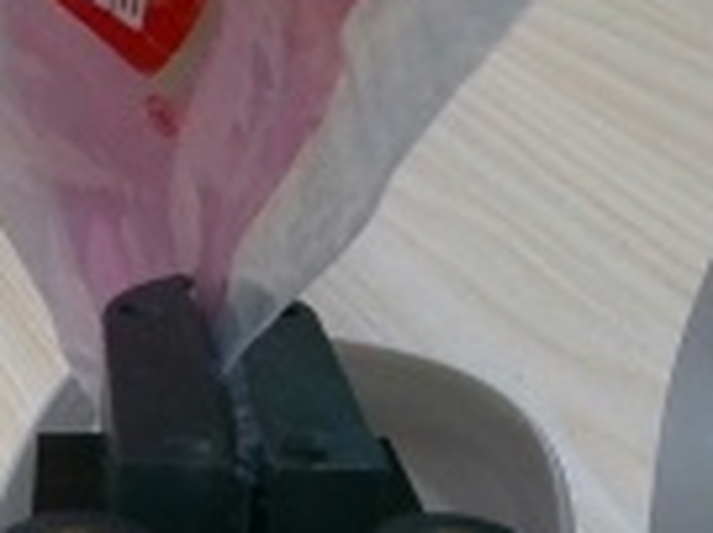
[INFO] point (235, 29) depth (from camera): 10cm
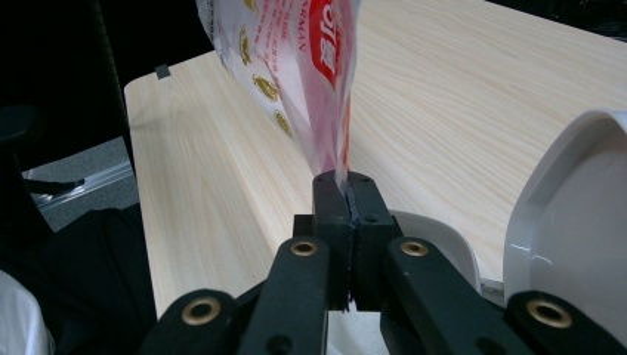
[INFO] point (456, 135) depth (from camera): 33cm
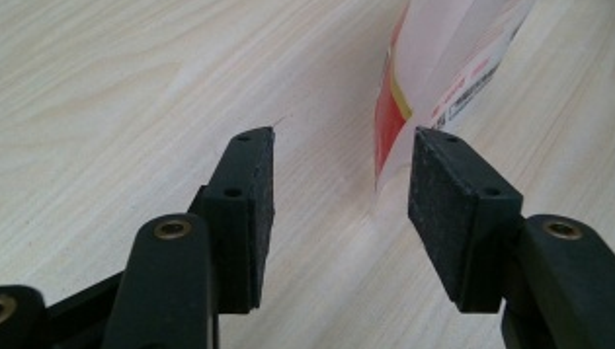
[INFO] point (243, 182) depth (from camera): 8cm
